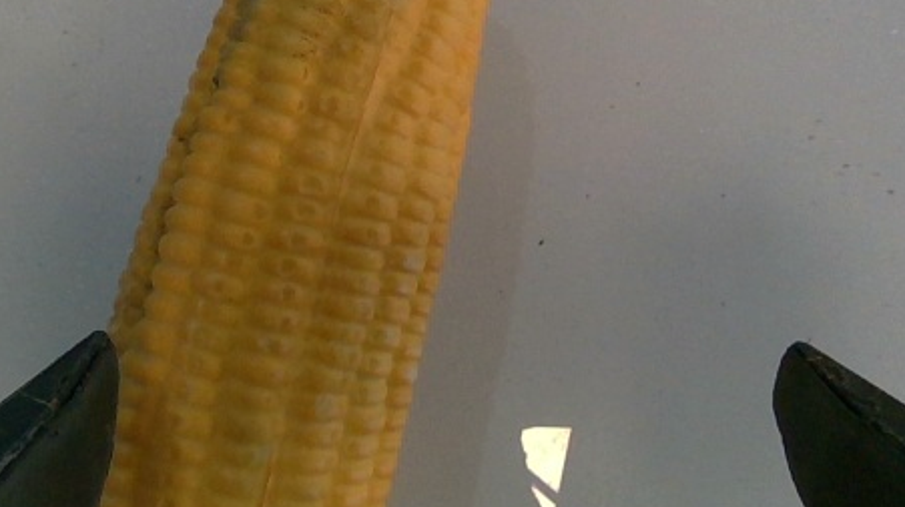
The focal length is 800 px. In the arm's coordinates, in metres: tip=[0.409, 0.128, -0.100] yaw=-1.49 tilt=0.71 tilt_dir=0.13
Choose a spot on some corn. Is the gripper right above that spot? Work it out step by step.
Corn: at (310, 279)
Spot straight below the gripper: (437, 363)
Gap right in the picture: about -0.018 m
Gap up in the picture: about 0.011 m
Picture right, in the arm's axes = (cos(yaw), sin(yaw)) = (cos(-1.49), sin(-1.49)) = (0.081, -0.997)
Picture up, in the arm's axes = (-sin(yaw), cos(yaw)) = (0.997, 0.081)
Move = gap right * picture right + gap up * picture up = -0.018 * (0.081, -0.997) + 0.011 * (0.997, 0.081) = (0.010, 0.019) m
Target = tip + move = (0.409, 0.128) + (0.010, 0.019) = (0.419, 0.147) m
Distance to move = sqrt(0.010^2 + 0.019^2) = 0.021 m
Lined up (within 0.02 m)? 0.021 >= 0.02, so no
